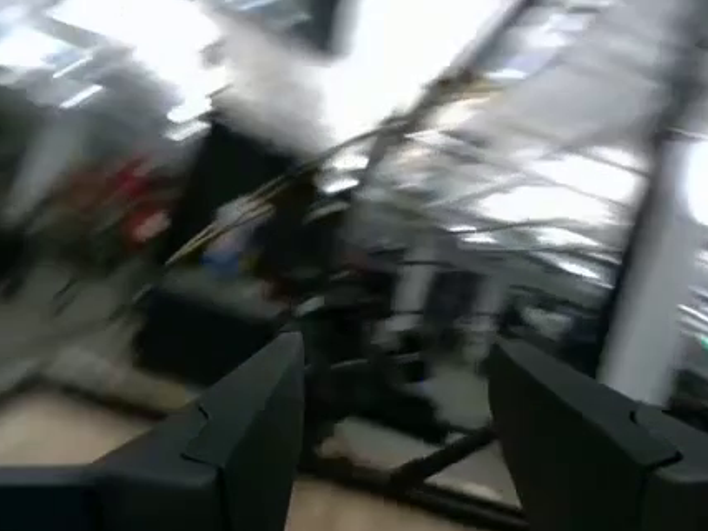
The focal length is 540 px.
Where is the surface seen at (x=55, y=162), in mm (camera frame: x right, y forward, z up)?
(-2004, 3549, 689)

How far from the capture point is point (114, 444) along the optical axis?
0.652 meters

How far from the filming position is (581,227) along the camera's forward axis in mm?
3571

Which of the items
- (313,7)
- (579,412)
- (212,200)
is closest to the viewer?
(579,412)

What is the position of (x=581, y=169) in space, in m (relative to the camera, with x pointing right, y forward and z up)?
(1.508, 3.554, 0.637)

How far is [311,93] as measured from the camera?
3450mm

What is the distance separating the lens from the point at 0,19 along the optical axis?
344.5cm

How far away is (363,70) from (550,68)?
3.876 feet

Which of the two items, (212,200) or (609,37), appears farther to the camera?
(609,37)

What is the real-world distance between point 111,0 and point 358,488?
12.617 feet

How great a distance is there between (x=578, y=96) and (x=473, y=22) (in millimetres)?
819

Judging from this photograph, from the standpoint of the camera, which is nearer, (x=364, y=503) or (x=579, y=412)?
(x=579, y=412)

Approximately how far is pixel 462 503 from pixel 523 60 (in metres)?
3.253

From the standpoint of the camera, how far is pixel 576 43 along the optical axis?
3282 mm

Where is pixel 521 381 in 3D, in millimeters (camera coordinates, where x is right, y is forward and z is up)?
(28, 88, -19)

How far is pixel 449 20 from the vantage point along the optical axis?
10.896ft

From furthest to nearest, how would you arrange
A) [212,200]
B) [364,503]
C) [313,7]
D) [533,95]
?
1. [533,95]
2. [313,7]
3. [212,200]
4. [364,503]

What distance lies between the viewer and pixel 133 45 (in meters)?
3.567

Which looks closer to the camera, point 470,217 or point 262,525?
point 262,525

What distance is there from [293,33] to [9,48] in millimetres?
1889

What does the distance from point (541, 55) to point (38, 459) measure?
140.09 inches

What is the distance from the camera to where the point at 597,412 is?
7.2 cm

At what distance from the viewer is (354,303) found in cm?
71.4
